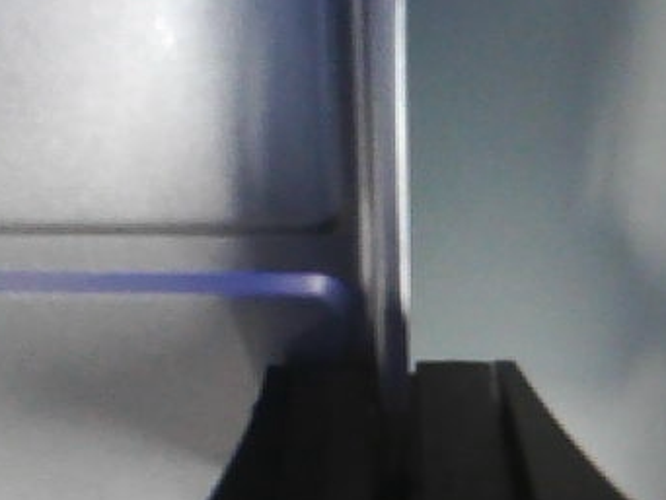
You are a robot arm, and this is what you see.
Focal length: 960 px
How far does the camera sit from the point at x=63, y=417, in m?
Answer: From the lens, the point at x=63, y=417 is about 0.13 metres away.
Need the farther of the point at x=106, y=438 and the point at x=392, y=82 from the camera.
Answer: Between the point at x=106, y=438 and the point at x=392, y=82, the greater distance from the camera belongs to the point at x=106, y=438.
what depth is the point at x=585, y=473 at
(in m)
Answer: The camera sees the point at x=585, y=473 at a depth of 0.09 metres.
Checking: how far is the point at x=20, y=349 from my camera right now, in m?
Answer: The distance from the camera to the point at x=20, y=349 comes out to 0.13 metres.
